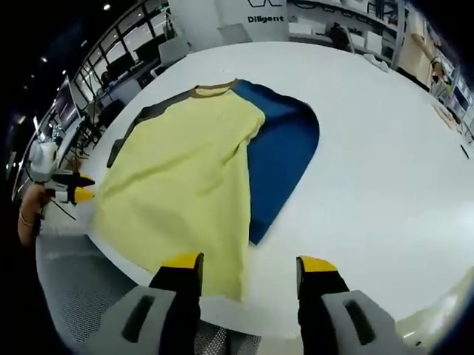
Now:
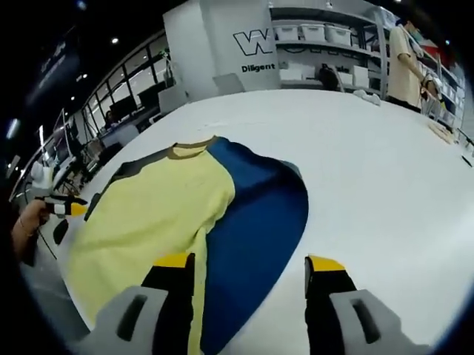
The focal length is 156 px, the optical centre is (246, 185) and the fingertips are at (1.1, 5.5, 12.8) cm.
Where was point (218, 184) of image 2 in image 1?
[249, 114]
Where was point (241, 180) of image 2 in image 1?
[268, 112]
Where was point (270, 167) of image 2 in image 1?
[291, 104]
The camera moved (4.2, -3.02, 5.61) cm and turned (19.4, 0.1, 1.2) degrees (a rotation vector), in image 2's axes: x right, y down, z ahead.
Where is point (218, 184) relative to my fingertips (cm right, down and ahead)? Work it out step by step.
Same point in image 1: (249, 114)
Lens distortion: small
With the camera's turn undone = (249, 114) rotated by (-19.4, -0.1, -1.2) degrees = (248, 171)
Parallax in x = 248 - 218 = 30 px
Pixels from centre = 248 - 246 = 2 px
Depth = (focal length × move right - pixels from centre × move ahead) / parallax = (156 × 4.2 - 2 × 5.61) / 30 = (655.2 - 11.22) / 30 = 643.98 / 30 = 21.5 cm
Right of the camera = (x - centre x) × depth / focal length = (218 - 246) × 21.5 / 156 = -3.9 cm
Down from the camera = (y - centre y) × depth / focal length = (184 - 185) × 21.5 / 156 = -0.1 cm
From the fingertips = (right, down, depth) - fingertips = (-3.9, -0.1, 21.5) - (1.1, 5.5, 12.8) = (-5.0, -5.6, 8.7) cm
If I closed now, would that point be between the fingertips? no
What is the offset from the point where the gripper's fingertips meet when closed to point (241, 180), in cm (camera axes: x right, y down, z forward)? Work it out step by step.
Same point in image 1: (268, 112)
Lens distortion: small
With the camera's turn undone = (268, 112) rotated by (-19.4, -0.1, -1.2) degrees = (265, 169)
Parallax in x = 265 - 241 = 24 px
Pixels from centre = 265 - 246 = 19 px
Depth = (focal length × move right - pixels from centre × move ahead) / parallax = (156 × 4.2 - 19 × 5.61) / 24 = (655.2 - 106.59) / 24 = 548.61 / 24 = 22.9 cm
Right of the camera = (x - centre x) × depth / focal length = (241 - 246) × 22.9 / 156 = -0.7 cm
Down from the camera = (y - centre y) × depth / focal length = (180 - 185) × 22.9 / 156 = -0.7 cm
From the fingertips = (right, down, depth) - fingertips = (-0.7, -0.7, 22.9) - (1.1, 5.5, 12.8) = (-1.8, -6.2, 10.1) cm
If I closed now, would that point be between the fingertips? no
